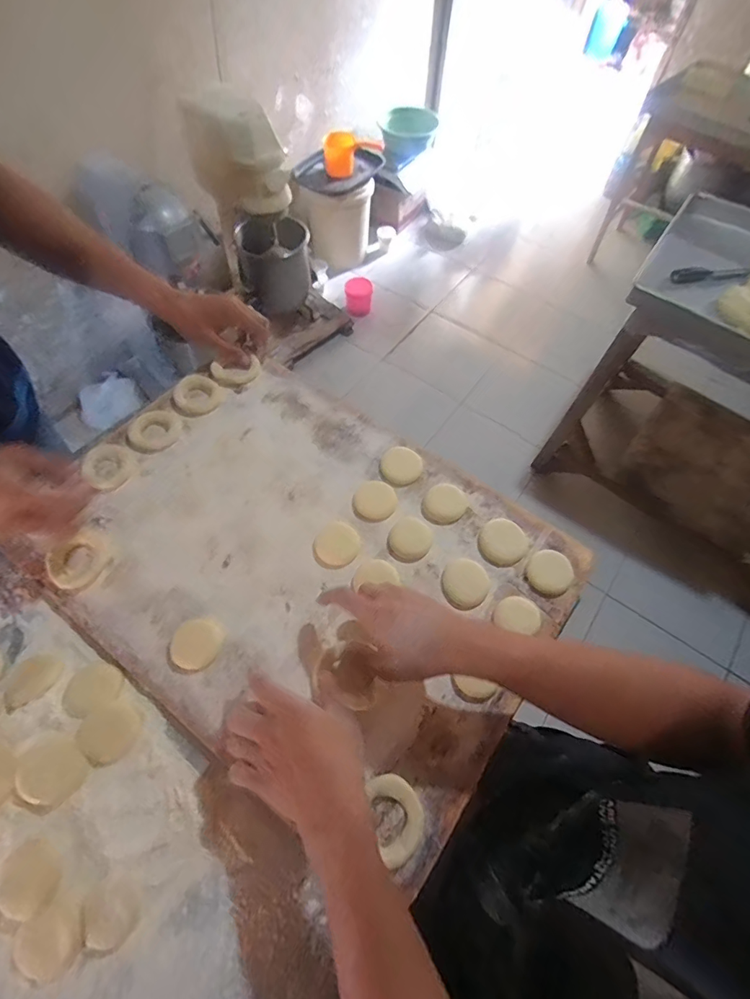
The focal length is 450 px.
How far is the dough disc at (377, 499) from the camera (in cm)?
56.8
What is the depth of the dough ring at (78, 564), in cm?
52.2
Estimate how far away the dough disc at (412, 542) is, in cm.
54.5
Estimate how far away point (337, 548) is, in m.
0.54
